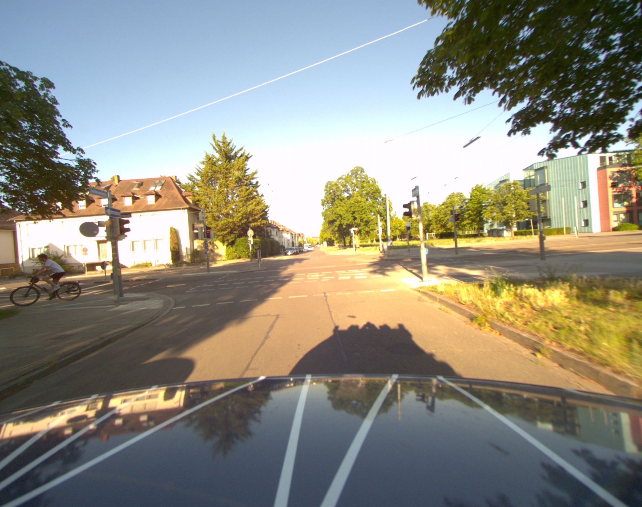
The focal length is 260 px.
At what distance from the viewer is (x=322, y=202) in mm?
42678

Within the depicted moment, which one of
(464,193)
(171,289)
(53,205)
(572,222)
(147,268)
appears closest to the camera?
(53,205)

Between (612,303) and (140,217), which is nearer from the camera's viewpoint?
(612,303)

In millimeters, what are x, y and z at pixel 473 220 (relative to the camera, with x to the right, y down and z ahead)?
(29880, -6605, 51973)

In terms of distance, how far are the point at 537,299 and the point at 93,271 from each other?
1601 inches

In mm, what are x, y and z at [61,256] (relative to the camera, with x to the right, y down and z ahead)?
(-33297, 315, 31086)

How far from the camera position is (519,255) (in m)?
17.4

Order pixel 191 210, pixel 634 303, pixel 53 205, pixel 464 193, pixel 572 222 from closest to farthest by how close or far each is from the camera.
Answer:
pixel 634 303 → pixel 53 205 → pixel 191 210 → pixel 572 222 → pixel 464 193

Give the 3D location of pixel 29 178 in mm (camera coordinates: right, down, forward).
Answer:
(-9657, -2468, 7890)

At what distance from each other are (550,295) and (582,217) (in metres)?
57.7

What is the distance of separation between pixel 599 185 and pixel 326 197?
148 ft

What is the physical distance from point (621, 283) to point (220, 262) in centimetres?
3150

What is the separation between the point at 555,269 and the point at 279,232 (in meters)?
68.9

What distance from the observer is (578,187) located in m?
46.4

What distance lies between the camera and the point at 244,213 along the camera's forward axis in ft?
100

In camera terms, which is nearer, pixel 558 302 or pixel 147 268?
pixel 558 302

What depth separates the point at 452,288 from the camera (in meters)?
8.37

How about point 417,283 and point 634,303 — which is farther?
point 417,283

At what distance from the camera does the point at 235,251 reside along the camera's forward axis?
33965mm

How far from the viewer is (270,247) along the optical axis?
4500 centimetres

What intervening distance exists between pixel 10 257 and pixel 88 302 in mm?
44665

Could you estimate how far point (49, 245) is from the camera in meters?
31.4

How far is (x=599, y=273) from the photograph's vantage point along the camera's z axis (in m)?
8.87
